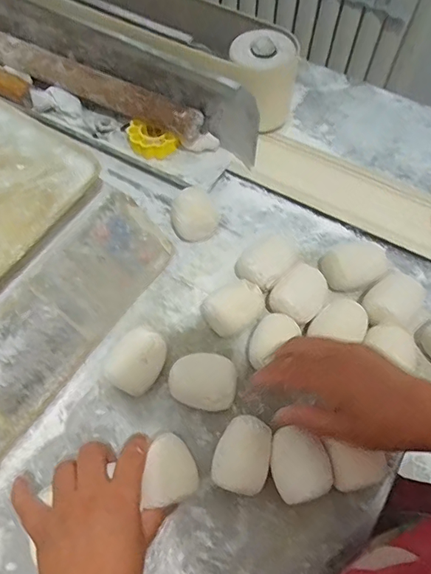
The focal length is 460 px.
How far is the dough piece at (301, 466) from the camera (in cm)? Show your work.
Edges: (292, 426), (292, 505)
True size ≈ 6.9 cm
Size in the image = 505 - 426 = 79 px
Distance from the camera = focal length × true size / size in the image = 460 × 6.9 / 79 = 40.2 cm
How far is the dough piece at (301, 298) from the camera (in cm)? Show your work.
Edges: (314, 267), (273, 312)
True size ≈ 6.3 cm
Size in the image = √((314 - 273)² + (312 - 267)²) = 61 px
Distance from the camera = focal length × true size / size in the image = 460 × 6.3 / 61 = 47.5 cm
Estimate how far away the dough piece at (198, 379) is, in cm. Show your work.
Edges: (167, 382), (236, 382)
True size ≈ 6.5 cm
Size in the image = 236 - 167 = 69 px
Distance from the camera = focal length × true size / size in the image = 460 × 6.5 / 69 = 43.3 cm
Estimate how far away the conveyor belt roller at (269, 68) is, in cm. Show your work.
Edges: (264, 28), (264, 132)
True size ≈ 12.9 cm
Size in the image = 132 - 28 = 104 px
Distance from the camera = focal length × true size / size in the image = 460 × 12.9 / 104 = 57.1 cm
